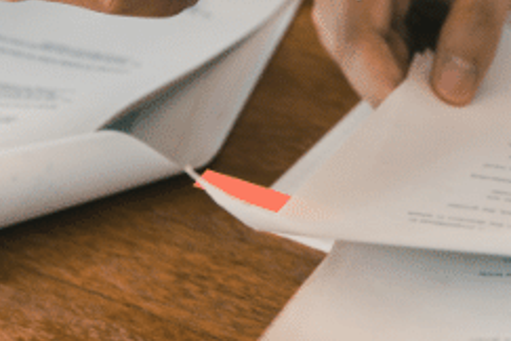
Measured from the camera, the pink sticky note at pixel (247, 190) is 454 millimetres away.
